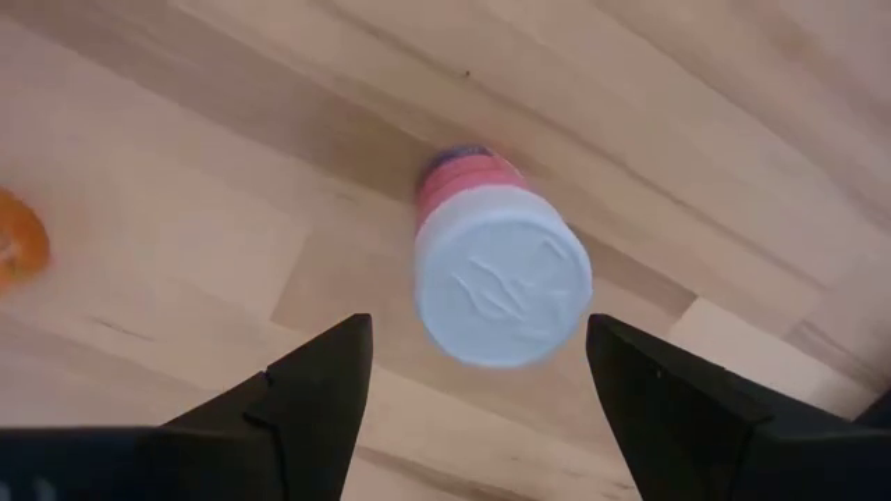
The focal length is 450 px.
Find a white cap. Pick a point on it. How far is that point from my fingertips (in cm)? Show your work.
Where the fingertips would meet: pixel (485, 331), depth: about 10.9 cm
White cap: pixel (503, 265), depth: about 9.4 cm
Forward = object depth - fingertip depth = 9.4 - 10.9 = -1.5 cm
Right of the fingertips: about 0.2 cm
Down from the fingertips: about -1.6 cm
Distance = sqrt(forward^2 + right^2 + down^2) = sqrt((-1.5)^2 + 0.2^2 + (-1.6)^2) = 2.2 cm
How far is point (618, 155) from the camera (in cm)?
16.8
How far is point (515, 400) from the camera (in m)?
0.209
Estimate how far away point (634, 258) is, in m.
0.184
